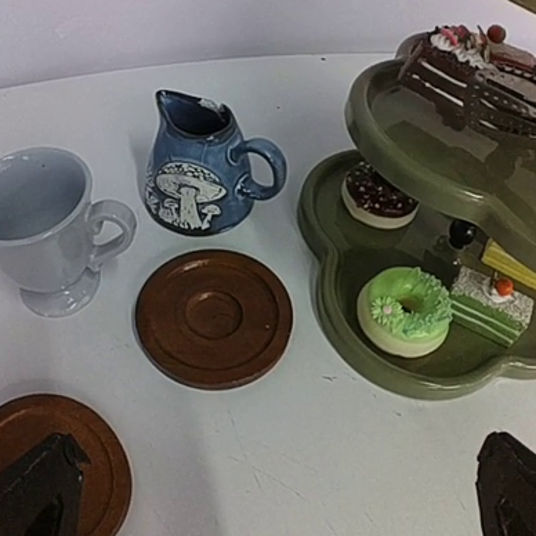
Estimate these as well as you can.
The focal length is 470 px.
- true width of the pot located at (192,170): 10.8 cm
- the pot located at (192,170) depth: 34.0 cm
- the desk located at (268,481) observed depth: 25.3 cm
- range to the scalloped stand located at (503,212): 22.6 cm
